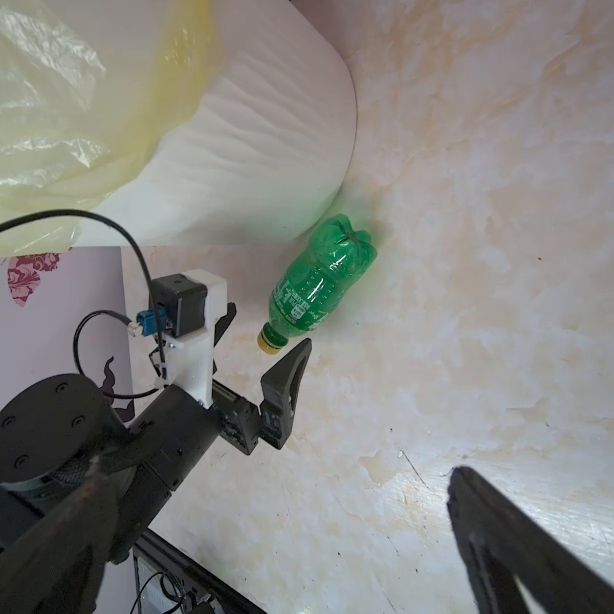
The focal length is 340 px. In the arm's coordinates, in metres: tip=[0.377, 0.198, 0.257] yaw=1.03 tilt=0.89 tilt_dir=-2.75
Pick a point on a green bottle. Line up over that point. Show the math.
Green bottle: at (337, 254)
Going straight down, the gripper lands at: (495, 363)
Gap right in the image ~ -0.109 m
Gap up in the image ~ 0.085 m
Image right, in the arm's axes = (cos(yaw), sin(yaw)) = (cos(1.03), sin(1.03)) = (0.515, 0.857)
Image up, in the arm's axes = (-sin(yaw), cos(yaw)) = (-0.857, 0.515)
Move = gap right * image right + gap up * image up = -0.109 * (0.515, 0.857) + 0.085 * (-0.857, 0.515) = (-0.129, -0.050) m
New position = tip + move = (0.377, 0.198) + (-0.129, -0.050) = (0.248, 0.148) m
Length of the move = sqrt((-0.129)**2 + (-0.050)**2) = 0.138 m
Lined up to begin with (within 0.02 m)? 0.138 >= 0.02, so no
